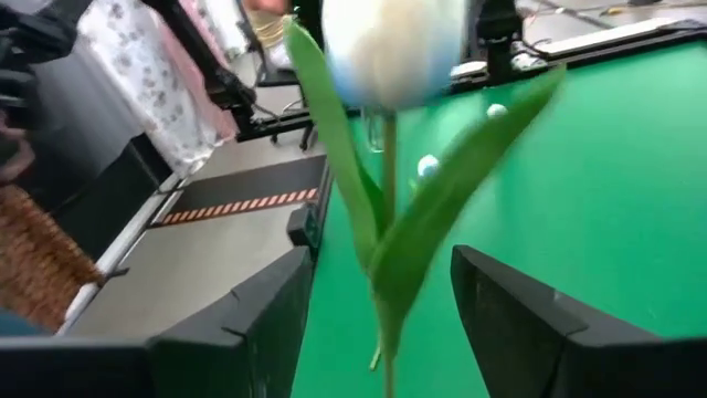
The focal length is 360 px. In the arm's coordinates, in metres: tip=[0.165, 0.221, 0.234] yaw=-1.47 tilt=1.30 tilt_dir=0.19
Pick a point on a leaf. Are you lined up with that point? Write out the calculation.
Leaf: pixel (413, 238)
Where the gripper would land if lowered straight down: (386, 259)
Gap right in the picture ≈ 0.009 m
Gap up in the picture ≈ 0.001 m
Picture right, in the arm's axes = (cos(yaw), sin(yaw)) = (cos(-1.47), sin(-1.47)) = (0.101, -0.995)
Picture up, in the arm's axes = (-sin(yaw), cos(yaw)) = (0.995, 0.101)
Move = gap right * picture right + gap up * picture up = 0.009 * (0.101, -0.995) + 0.001 * (0.995, 0.101) = (0.002, -0.009) m
Goal = tip + move = (0.165, 0.221) + (0.002, -0.009) = (0.167, 0.212) m
Distance to move = sqrt(0.002^2 + (-0.009)^2) = 0.009 m
Lined up (within 0.02 m)? 0.009 < 0.02, so yes
